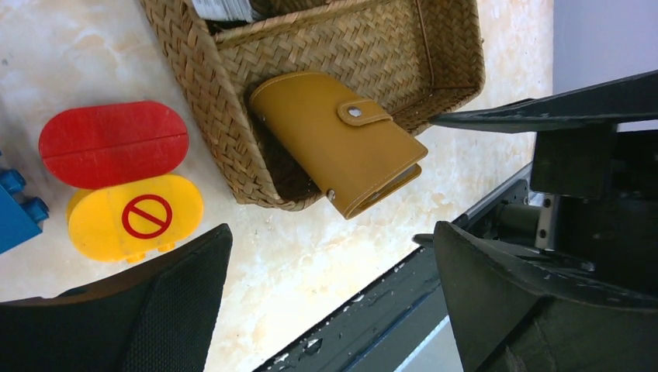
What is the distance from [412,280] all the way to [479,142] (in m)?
0.210

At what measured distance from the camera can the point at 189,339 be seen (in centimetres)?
10.3

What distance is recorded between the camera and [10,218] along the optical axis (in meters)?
0.141

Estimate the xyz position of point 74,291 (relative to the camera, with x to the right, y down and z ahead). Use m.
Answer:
(-0.063, 0.026, 0.080)

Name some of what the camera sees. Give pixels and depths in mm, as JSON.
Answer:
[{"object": "card holder", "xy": [334, 142], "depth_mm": 207}, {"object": "woven tray", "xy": [373, 46], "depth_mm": 304}]

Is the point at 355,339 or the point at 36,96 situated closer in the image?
the point at 36,96

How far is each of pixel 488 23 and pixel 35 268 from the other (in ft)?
1.665

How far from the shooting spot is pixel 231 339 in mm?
251

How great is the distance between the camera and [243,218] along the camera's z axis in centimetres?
24.4

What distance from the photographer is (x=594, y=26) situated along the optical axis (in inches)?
22.29

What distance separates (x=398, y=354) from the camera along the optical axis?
0.384m

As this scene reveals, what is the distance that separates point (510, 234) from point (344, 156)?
14.67 inches

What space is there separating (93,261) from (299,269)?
0.481 ft

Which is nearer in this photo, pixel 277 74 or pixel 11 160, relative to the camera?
pixel 11 160

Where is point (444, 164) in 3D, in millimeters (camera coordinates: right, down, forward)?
(133, -26, 406)

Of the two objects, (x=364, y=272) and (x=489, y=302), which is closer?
(x=489, y=302)

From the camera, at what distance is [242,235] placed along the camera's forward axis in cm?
24.5

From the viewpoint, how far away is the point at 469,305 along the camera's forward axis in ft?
0.356
